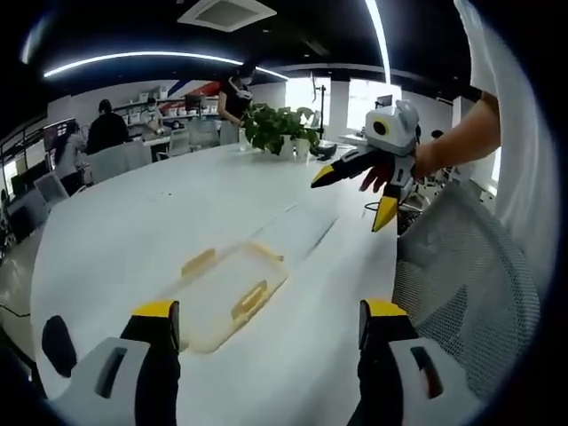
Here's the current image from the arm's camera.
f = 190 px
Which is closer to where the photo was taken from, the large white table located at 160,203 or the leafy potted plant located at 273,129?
The large white table.
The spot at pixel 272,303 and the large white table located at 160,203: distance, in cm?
Best guess: 41.4cm.
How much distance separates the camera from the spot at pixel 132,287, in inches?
Around 7.9in.
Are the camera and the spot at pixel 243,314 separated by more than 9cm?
Yes
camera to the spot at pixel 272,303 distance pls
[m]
0.215m, roughly.
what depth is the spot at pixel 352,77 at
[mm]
Its depth is about 4131mm.
